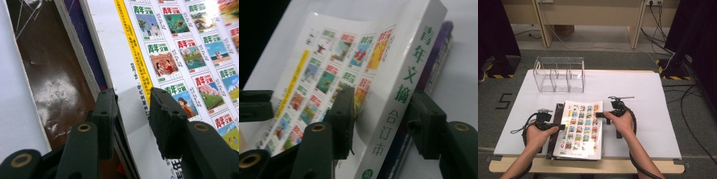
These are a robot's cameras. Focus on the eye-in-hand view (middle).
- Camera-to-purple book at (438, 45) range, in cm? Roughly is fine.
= 13
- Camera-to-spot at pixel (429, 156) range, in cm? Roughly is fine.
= 7
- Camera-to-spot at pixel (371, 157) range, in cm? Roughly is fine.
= 9
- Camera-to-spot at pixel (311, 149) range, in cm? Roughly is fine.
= 6
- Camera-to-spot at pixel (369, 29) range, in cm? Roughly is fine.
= 17
